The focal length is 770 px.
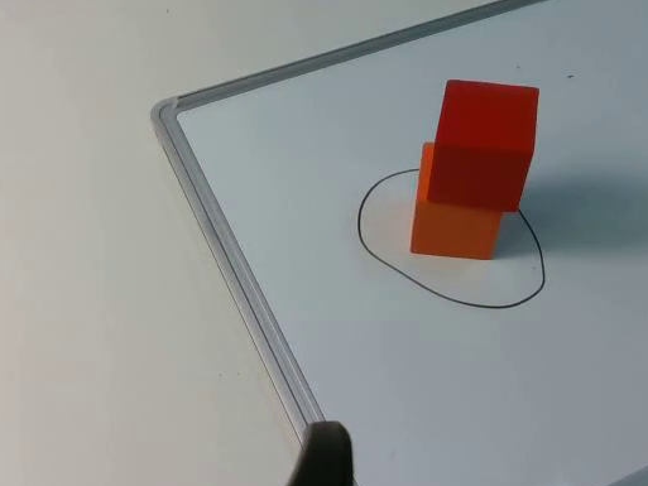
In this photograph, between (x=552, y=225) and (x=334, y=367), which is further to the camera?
(x=552, y=225)

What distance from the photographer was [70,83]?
2.011ft

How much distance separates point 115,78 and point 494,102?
0.326 metres

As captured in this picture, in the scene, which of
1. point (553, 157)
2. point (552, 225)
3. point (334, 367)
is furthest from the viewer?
point (553, 157)

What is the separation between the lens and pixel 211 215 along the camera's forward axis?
0.512 meters

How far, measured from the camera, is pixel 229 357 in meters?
0.444

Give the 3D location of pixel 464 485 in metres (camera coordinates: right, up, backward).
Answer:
(0.070, -0.122, -0.392)

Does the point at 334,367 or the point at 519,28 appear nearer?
the point at 334,367

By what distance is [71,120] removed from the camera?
583 mm

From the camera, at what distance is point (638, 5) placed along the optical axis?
2.148ft

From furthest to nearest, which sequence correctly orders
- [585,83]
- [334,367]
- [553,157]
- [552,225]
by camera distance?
1. [585,83]
2. [553,157]
3. [552,225]
4. [334,367]

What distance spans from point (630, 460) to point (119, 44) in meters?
0.492

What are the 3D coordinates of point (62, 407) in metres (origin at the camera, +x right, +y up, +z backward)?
(-0.145, -0.091, -0.427)

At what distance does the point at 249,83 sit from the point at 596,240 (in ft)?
0.916

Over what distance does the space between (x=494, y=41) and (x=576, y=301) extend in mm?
257

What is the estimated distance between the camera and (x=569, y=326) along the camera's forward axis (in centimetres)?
45.0

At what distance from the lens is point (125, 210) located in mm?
522

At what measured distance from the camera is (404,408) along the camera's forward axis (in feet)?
1.375

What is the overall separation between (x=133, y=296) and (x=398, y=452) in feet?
0.617

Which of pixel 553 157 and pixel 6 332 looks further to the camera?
pixel 553 157

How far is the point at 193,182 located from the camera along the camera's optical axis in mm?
532

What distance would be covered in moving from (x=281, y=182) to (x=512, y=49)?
0.227 meters

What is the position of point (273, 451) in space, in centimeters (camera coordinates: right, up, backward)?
(-2.7, -11.0, -40.8)
